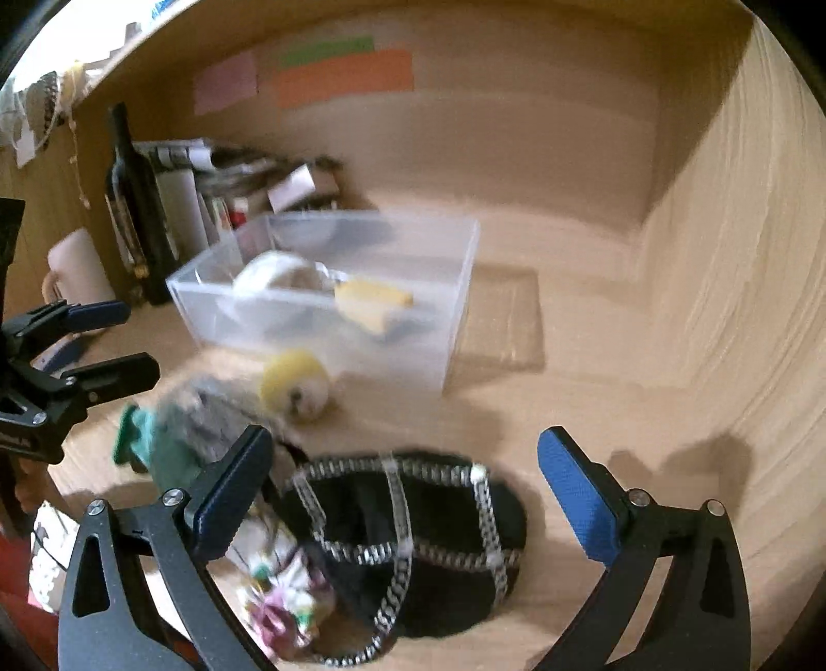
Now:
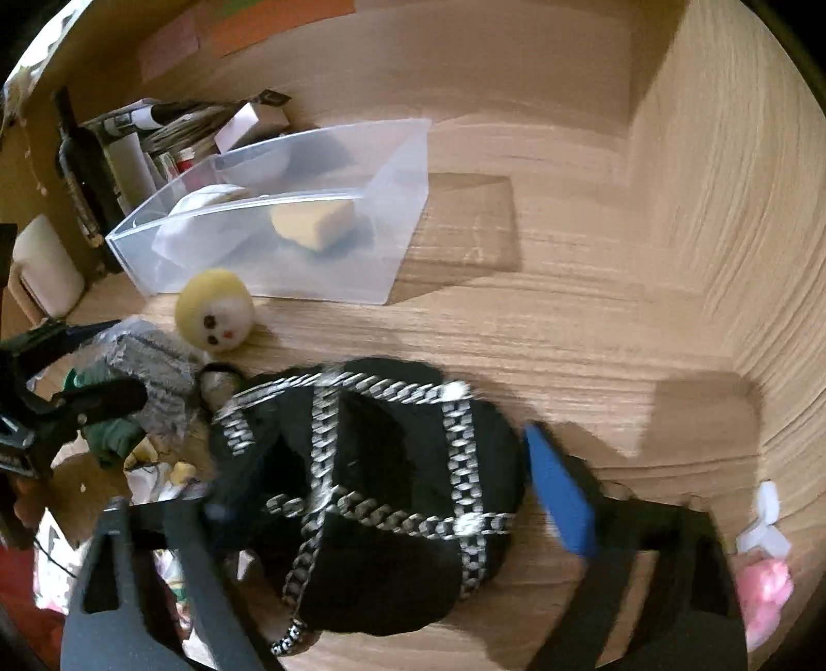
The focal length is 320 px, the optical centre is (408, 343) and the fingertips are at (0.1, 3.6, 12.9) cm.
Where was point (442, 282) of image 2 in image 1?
[483, 377]
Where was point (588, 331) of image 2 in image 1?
[594, 425]
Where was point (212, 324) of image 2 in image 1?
[297, 399]
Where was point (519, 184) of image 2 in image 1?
[544, 278]
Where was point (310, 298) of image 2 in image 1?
[372, 379]
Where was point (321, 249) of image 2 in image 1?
[383, 336]
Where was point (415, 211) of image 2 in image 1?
[461, 307]
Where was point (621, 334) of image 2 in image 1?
[620, 427]
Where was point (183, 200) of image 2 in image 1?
[251, 266]
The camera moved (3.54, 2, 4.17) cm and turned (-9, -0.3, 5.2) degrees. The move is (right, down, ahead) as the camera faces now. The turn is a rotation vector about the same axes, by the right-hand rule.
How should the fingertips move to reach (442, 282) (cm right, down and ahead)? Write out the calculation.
Same point in image 1: (483, 377)
Lens distortion: small
Without the rotation = (483, 377) rotated by (9, 0.3, -5.2) degrees = (485, 320)
Parallax in x = 485 - 442 = 43 px
Pixels from centre = 485 - 408 = 77 px
Depth = (focal length * move right - pixels from centre * move ahead) / parallax = (320 * 3.54 - 77 * 4.17) / 43 = (1132.8 - 321.09) / 43 = 811.71 / 43 = 18.9 cm
Right of the camera: about 2.1 cm
Down from the camera: about -3.7 cm
Offset = (right, down, depth) - fingertips = (2.1, -3.7, 18.9) - (0.1, 3.6, 12.9) = (2.0, -7.3, 6.0) cm
Between the fingers? no
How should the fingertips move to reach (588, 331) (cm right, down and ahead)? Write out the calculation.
Same point in image 1: (594, 425)
Lens distortion: too large to triangulate
Estimated depth: about 14.8 cm
Right of the camera: about 9.4 cm
Down from the camera: about -0.7 cm
Offset = (right, down, depth) - fingertips = (9.4, -0.7, 14.8) - (0.1, 3.6, 12.9) = (9.3, -4.3, 1.9) cm
Between the fingers? no
